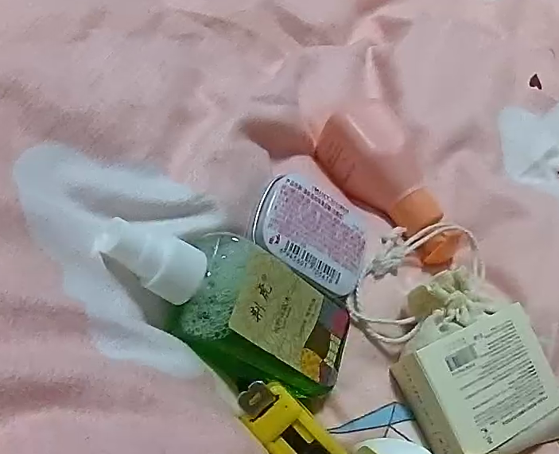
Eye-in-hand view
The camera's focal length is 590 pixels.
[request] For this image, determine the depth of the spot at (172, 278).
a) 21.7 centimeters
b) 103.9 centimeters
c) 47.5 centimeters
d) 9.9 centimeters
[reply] a
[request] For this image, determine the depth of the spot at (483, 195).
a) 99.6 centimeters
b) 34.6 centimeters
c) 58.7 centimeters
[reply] b
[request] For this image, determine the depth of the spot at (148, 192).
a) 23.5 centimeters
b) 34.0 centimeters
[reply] a
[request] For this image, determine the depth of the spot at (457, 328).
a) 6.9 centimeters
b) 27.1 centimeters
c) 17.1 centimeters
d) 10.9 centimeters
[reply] b
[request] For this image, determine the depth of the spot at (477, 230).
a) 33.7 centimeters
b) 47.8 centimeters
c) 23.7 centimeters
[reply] a
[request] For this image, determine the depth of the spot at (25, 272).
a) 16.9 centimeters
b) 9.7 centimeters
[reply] a
